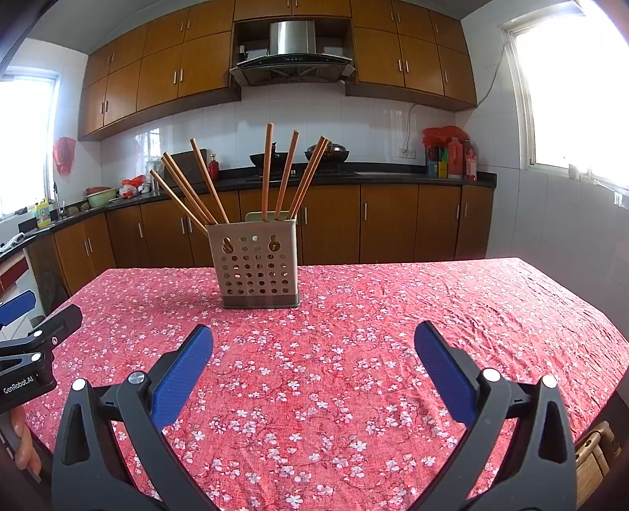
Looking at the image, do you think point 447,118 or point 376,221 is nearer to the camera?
point 376,221

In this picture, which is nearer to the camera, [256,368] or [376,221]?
[256,368]

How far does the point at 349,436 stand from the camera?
0.555 feet

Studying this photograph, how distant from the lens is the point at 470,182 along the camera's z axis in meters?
1.47

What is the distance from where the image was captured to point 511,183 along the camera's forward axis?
129.4 cm

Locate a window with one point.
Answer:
(566, 98)

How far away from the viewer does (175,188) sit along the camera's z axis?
1590mm

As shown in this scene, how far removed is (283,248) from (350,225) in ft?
4.01

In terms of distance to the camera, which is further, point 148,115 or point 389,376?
point 148,115

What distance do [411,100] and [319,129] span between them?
2.821 ft

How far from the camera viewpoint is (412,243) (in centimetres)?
159.6

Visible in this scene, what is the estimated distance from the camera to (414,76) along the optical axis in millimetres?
1350

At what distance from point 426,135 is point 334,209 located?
3.951 feet

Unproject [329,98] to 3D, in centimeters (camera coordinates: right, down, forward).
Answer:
(12.8, -130.1, 170.6)

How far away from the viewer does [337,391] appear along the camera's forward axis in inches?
8.70

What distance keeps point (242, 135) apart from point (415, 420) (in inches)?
81.37

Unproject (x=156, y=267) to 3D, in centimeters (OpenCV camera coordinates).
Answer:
(-109.0, 8.5, 143.1)

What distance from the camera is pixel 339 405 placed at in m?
0.20
